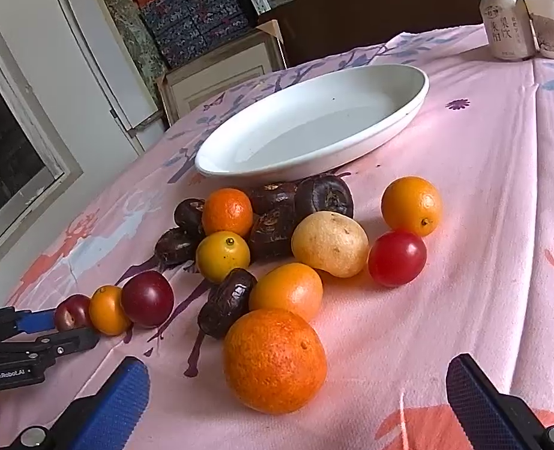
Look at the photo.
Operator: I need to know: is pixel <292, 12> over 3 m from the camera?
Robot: no
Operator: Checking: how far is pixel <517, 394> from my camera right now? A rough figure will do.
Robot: roughly 0.11 m
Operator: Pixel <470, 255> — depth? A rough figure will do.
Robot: roughly 0.17 m
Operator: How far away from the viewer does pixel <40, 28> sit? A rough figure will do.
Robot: roughly 1.14 m
